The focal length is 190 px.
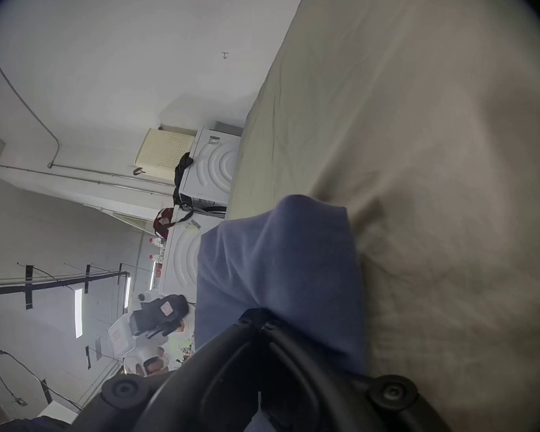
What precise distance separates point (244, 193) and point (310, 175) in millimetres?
363

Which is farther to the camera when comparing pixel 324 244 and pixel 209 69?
pixel 209 69

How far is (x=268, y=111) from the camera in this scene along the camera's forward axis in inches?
17.13

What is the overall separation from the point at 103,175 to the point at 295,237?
2.663m

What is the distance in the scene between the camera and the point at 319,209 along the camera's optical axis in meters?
0.090

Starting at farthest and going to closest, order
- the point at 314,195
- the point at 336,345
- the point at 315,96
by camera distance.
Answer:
the point at 315,96 > the point at 314,195 > the point at 336,345

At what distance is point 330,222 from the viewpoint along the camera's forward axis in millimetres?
87

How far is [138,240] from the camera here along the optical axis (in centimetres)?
369.1

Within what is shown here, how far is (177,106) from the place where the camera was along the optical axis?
4.115 feet

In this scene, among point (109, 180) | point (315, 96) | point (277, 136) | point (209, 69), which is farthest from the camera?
point (109, 180)

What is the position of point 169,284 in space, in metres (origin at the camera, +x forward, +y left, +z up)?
(1.014, 0.599, -0.404)

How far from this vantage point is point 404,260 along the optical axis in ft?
0.206

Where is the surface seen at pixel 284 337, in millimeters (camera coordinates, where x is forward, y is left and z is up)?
(70, -6, -50)

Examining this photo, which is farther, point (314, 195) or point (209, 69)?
point (209, 69)

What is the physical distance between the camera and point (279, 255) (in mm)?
85

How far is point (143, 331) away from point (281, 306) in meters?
0.284

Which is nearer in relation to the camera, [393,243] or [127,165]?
[393,243]

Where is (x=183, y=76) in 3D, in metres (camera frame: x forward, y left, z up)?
(0.975, 0.548, 0.916)

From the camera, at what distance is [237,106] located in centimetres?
125.2

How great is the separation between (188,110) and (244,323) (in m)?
1.631

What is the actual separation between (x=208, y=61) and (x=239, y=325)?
4.238 feet

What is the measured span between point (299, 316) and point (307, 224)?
0.135 feet

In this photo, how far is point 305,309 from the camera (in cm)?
7.4
